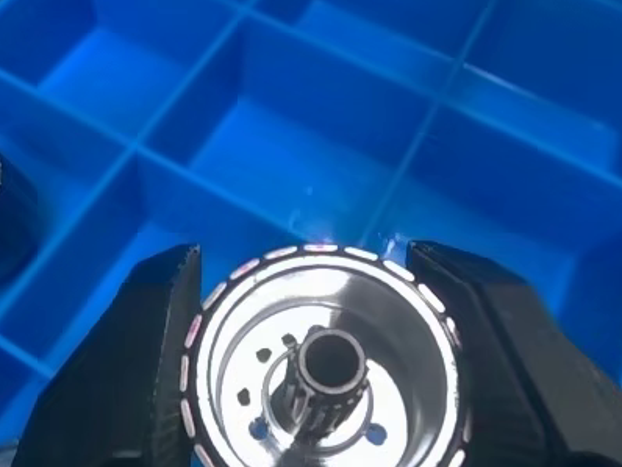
lens-to-roller at pixel (324, 386) distance (inches): 3
the spot at pixel (327, 14) vs the spot at pixel (557, 167) closest: spot at pixel (557, 167)
farther object (the spot at pixel (238, 97) | the spot at pixel (249, 422)): spot at pixel (238, 97)
the spot at pixel (257, 85) camera distance (inches): 7
